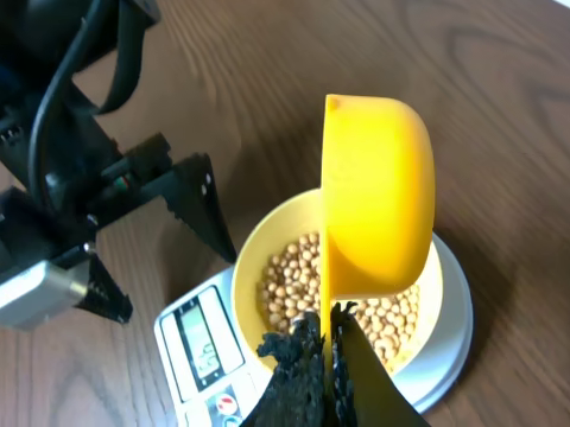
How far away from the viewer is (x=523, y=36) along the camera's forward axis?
35.8 cm

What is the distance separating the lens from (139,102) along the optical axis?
47.0cm

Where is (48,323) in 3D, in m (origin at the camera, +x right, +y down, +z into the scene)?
(-0.210, 0.098, 0.358)

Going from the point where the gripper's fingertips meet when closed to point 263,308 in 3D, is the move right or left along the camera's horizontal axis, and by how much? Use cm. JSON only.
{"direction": "left", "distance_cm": 2.0}

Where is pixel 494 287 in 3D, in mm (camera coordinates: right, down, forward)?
(149, 53, 262)

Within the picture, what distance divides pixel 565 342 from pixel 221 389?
0.754 feet

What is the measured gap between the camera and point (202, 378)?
0.275 meters

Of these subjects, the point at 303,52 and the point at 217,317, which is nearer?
the point at 217,317

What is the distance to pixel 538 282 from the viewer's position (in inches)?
10.03

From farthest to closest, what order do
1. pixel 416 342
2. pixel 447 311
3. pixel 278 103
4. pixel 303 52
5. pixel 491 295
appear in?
pixel 303 52, pixel 278 103, pixel 491 295, pixel 447 311, pixel 416 342

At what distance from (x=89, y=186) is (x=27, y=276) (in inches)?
2.55

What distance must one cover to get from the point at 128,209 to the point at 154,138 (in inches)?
2.21

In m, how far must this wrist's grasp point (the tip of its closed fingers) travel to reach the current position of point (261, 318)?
0.145

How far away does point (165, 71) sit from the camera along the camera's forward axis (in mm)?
484

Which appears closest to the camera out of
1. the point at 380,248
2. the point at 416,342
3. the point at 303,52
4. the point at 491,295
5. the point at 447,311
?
the point at 380,248

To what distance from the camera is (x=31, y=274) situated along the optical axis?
0.179 metres

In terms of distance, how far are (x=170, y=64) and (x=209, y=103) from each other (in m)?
0.102

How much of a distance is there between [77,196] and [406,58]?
327mm

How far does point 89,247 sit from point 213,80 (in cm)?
31.2

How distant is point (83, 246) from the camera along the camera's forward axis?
0.190m

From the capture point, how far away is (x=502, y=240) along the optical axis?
0.275 metres

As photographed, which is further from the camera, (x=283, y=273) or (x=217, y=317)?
(x=217, y=317)

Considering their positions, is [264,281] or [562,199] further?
[562,199]

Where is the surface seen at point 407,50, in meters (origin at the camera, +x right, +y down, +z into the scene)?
(0.129, -0.170, 0.391)

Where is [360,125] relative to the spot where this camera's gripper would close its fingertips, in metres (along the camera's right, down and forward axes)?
(0.011, -0.056, -0.001)

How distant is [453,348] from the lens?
220 mm

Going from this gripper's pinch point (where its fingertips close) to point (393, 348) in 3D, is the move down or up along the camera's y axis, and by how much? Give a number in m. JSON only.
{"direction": "down", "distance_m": 0.044}
